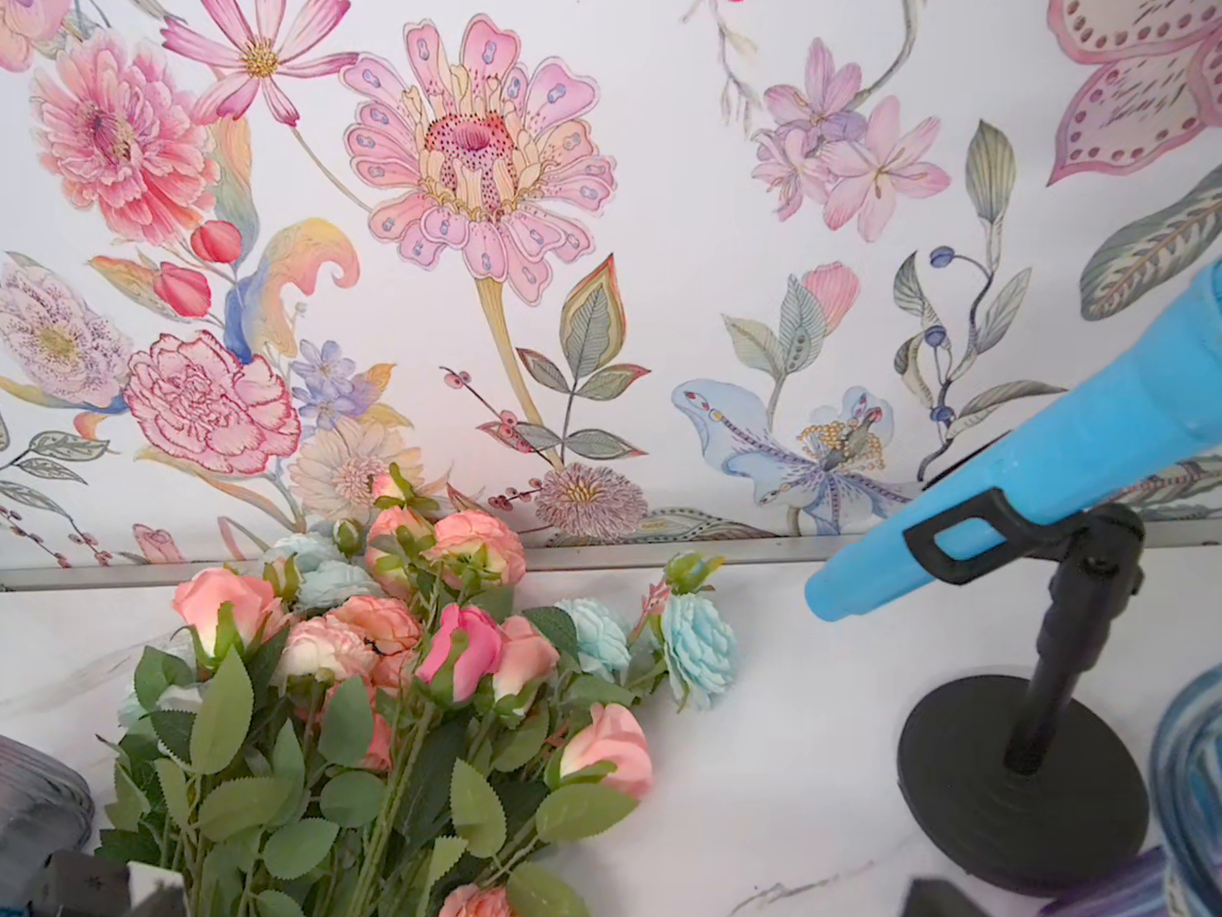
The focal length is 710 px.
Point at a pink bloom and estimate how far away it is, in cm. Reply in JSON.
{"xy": [476, 141], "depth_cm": 38.9}
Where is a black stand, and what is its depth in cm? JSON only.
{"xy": [1023, 788], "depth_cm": 37.1}
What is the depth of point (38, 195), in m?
0.46
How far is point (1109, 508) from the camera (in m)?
0.26
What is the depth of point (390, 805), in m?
0.42
